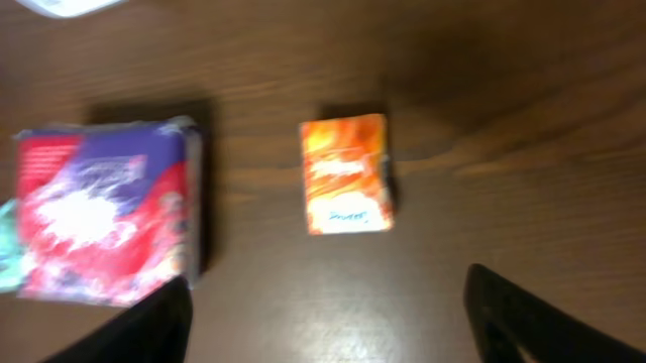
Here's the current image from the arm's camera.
How far is the orange box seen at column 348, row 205 from where the fingertips are?
A) 10.7 centimetres
B) 5.1 centimetres
C) 22.4 centimetres
D) 2.4 centimetres
-> A
